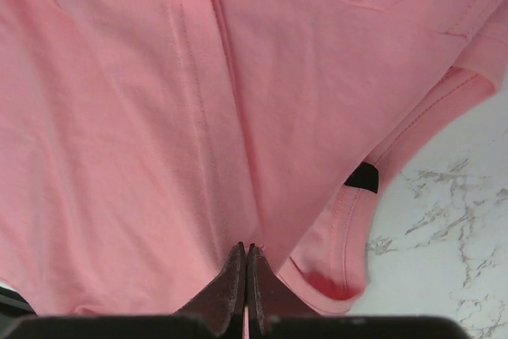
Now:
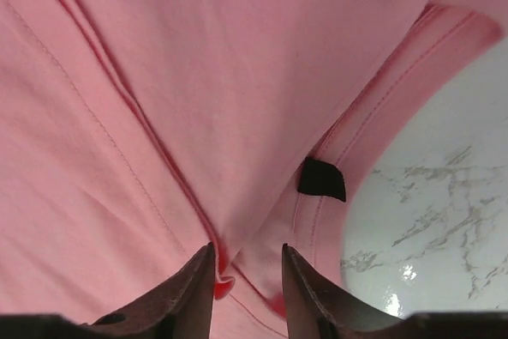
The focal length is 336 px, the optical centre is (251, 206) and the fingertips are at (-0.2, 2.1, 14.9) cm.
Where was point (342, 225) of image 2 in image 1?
[370, 213]
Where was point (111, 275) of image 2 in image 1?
[178, 242]
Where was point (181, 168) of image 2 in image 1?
[257, 162]
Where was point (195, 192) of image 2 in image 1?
[262, 183]
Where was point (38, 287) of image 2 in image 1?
[115, 244]
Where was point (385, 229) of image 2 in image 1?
[401, 219]
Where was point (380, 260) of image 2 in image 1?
[395, 246]
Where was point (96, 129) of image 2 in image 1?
[196, 112]
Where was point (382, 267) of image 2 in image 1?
[395, 252]
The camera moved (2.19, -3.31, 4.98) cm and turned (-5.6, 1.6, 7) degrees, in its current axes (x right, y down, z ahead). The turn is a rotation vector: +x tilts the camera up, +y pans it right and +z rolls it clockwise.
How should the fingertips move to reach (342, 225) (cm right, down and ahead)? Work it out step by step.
Same point in image 1: (370, 213)
Lens distortion: small
With the camera's turn undone = (370, 213) rotated by (5.6, -1.6, -7) degrees = (358, 166)
Shift in y = 166 − 225 = -59 px
Pixels from centre = 166 − 206 = -40 px
Depth = (focal length × move down − pixels from centre × move ahead) ÷ shift = (336 × (-3.31) − (-40) × 4.98) ÷ (-59) = (-1112.16 − (-199.2)) ÷ (-59) = -912.96 ÷ (-59) = 15.5 cm
Right of the camera = (x − centre x) × depth ÷ focal length = (342 − 251) × 15.5 ÷ 336 = 4.2 cm
Down from the camera = (y − centre y) × depth ÷ focal length = (225 − 206) × 15.5 ÷ 336 = 0.9 cm
Offset = (right, down, depth) − fingertips = (4.2, 0.9, 15.5) − (-0.2, 2.1, 14.9) = (4.4, -1.2, 0.6) cm
Between the fingers? maybe
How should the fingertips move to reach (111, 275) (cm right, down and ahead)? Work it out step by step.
Same point in image 1: (178, 242)
Lens distortion: small
With the camera's turn undone = (178, 242) rotated by (5.6, -1.6, -7) degrees = (172, 218)
Shift in x = 172 − 111 = 61 px
Pixels from centre = 172 − 251 = -79 px
Depth = (focal length × move right − pixels from centre × move ahead) ÷ shift = (336 × 2.19 − (-79) × 4.98) ÷ 61 = (735.84 − (-393.42)) ÷ 61 = 1129.26 ÷ 61 = 18.5 cm
Right of the camera = (x − centre x) × depth ÷ focal length = (111 − 251) × 18.5 ÷ 336 = -7.7 cm
Down from the camera = (y − centre y) × depth ÷ focal length = (275 − 206) × 18.5 ÷ 336 = 3.8 cm
Offset = (right, down, depth) − fingertips = (-7.7, 3.8, 18.5) − (-0.2, 2.1, 14.9) = (-7.5, 1.7, 3.6) cm
Between the fingers? no
